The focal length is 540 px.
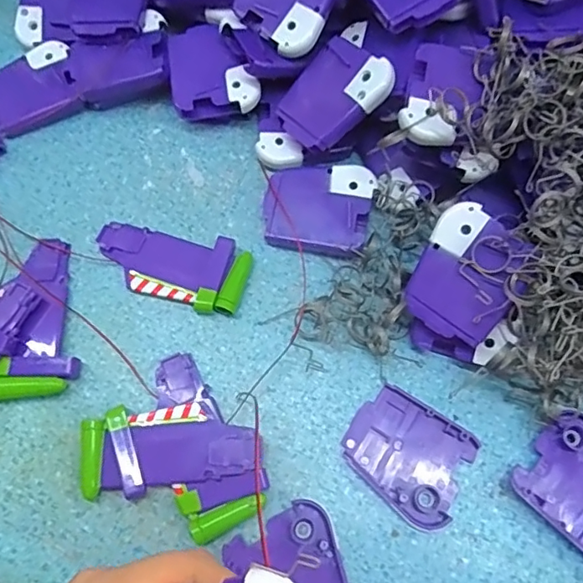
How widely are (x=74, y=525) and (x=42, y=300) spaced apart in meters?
0.118

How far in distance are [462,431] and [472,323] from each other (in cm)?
5.6

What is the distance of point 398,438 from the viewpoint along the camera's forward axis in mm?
277

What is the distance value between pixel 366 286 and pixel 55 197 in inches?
7.71

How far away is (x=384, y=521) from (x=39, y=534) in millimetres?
170

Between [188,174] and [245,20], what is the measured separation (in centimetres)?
9.6

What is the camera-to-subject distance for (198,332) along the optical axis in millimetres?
298

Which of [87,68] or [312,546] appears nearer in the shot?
[312,546]

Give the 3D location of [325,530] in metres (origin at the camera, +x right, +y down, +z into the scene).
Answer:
(0.016, 0.116, 0.260)

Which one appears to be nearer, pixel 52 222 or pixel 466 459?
pixel 466 459

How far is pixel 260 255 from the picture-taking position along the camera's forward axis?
1.030ft

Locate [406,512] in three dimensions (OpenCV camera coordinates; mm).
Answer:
(57, 109, 265)

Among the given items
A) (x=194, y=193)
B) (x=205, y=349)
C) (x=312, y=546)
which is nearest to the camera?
(x=312, y=546)

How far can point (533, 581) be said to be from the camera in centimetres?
25.3

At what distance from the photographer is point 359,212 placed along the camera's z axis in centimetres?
30.5

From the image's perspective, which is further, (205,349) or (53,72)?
(53,72)

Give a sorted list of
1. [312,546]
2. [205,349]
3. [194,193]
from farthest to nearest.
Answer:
[194,193] → [205,349] → [312,546]

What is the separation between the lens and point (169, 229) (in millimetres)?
319

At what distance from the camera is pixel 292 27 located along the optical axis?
0.992ft

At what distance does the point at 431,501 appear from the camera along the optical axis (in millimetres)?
264

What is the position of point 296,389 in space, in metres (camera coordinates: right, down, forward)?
(0.002, 0.053, 0.288)

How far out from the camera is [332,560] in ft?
0.839

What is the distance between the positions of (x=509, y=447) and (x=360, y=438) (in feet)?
0.253
